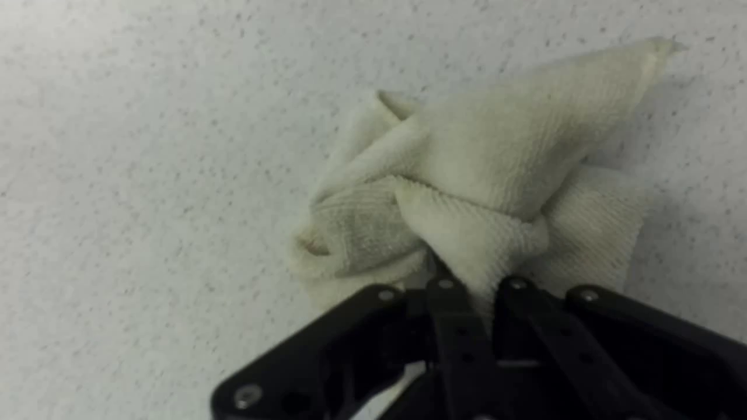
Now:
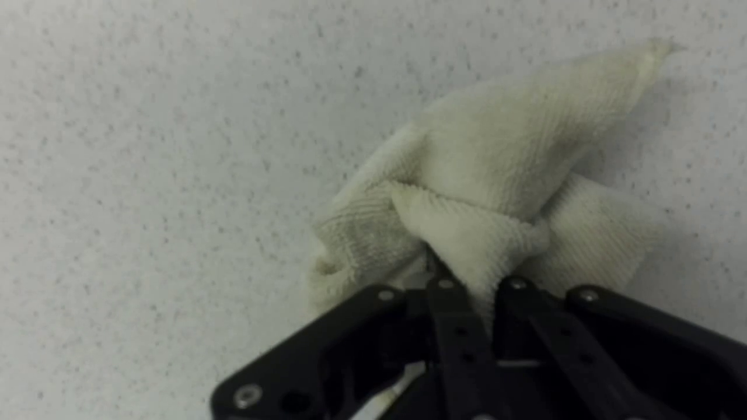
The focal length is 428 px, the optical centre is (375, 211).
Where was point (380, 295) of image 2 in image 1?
on the gripper
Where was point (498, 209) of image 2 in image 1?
moved
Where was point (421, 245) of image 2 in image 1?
moved
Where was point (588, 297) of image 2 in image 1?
on the gripper
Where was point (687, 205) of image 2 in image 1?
out of view
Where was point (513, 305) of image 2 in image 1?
on the gripper
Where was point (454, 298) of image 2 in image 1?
on the gripper
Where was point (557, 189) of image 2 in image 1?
moved
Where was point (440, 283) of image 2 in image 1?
on the gripper
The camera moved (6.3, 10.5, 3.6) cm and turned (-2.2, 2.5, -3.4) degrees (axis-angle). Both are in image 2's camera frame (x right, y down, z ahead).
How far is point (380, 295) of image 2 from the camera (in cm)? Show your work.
Same point in image 1: it moves with the camera, so can't triangulate
Estimated depth: about 11.9 cm
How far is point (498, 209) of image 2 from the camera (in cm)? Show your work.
Same point in image 1: it moved, so can't triangulate
Estimated depth: about 14.0 cm
